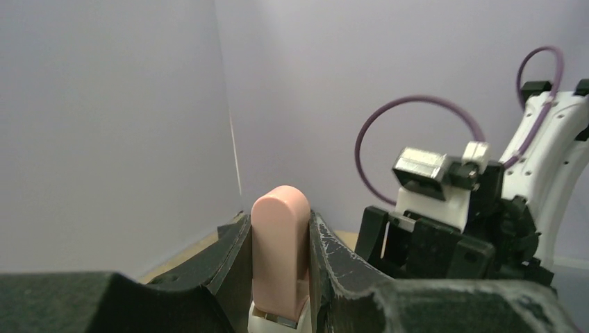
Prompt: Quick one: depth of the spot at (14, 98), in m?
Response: approx. 0.518 m

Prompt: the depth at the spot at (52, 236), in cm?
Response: approx. 58.0 cm

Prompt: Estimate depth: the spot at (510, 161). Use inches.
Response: approx. 14.8 in

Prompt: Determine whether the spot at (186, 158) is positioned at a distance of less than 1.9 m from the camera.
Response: yes

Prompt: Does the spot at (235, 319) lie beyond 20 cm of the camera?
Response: no

